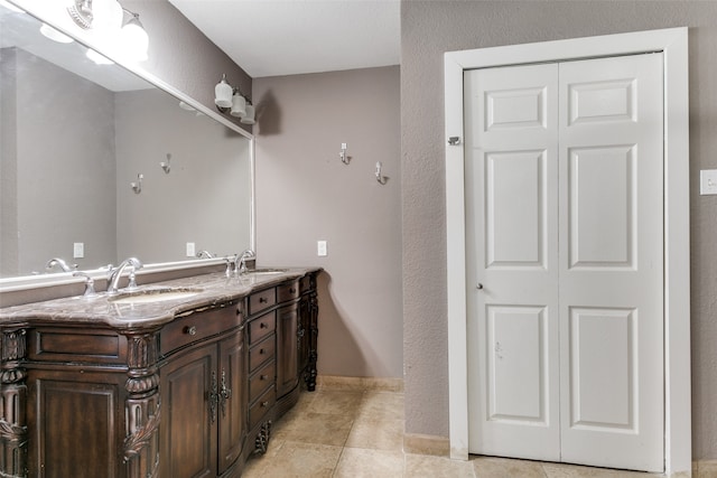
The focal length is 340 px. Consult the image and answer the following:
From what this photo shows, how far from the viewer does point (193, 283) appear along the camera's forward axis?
1831mm

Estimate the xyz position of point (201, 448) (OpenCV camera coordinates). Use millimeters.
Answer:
(-611, 813, 1314)

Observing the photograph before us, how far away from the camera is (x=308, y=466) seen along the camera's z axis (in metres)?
1.72

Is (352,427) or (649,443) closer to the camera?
(649,443)

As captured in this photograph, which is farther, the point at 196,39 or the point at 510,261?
the point at 196,39

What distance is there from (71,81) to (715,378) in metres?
3.18

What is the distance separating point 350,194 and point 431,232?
3.46ft

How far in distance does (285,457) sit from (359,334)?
41.6 inches

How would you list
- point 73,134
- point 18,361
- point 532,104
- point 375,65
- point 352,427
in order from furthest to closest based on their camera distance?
point 375,65
point 352,427
point 532,104
point 73,134
point 18,361

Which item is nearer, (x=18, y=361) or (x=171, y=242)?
(x=18, y=361)

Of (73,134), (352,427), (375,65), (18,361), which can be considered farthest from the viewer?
(375,65)

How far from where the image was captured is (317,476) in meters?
1.65

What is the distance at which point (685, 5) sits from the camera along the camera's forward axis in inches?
63.6

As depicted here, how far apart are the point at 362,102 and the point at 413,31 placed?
36.6 inches

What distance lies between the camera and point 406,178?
1839mm

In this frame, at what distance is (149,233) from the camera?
71.7 inches

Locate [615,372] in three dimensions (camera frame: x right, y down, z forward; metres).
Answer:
(1.27, 0.66, 1.67)

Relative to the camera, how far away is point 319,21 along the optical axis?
2133 millimetres

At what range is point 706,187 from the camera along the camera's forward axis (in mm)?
1604

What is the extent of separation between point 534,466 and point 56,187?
2.51 meters

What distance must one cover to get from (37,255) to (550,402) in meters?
2.36

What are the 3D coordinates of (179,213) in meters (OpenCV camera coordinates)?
(-1.09, -0.16, 2.07)

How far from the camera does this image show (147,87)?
1796mm
